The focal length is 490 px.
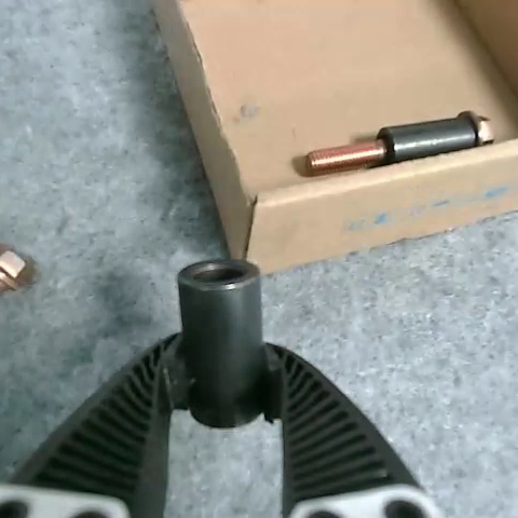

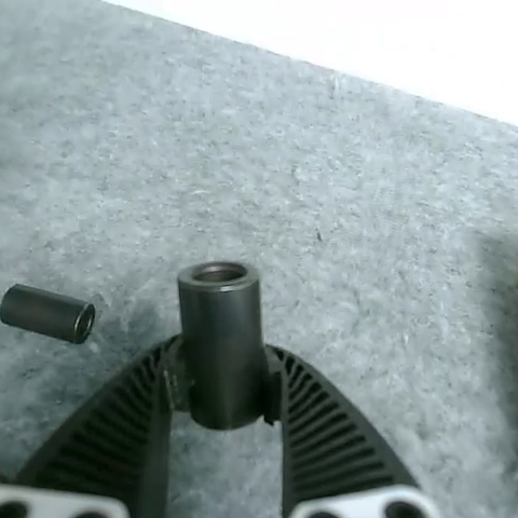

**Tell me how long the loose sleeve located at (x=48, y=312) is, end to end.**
roughly 3.7 centimetres

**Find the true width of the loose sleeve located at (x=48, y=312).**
roughly 1.7 centimetres

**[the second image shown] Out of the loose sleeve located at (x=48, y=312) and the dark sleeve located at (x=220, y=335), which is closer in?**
the dark sleeve

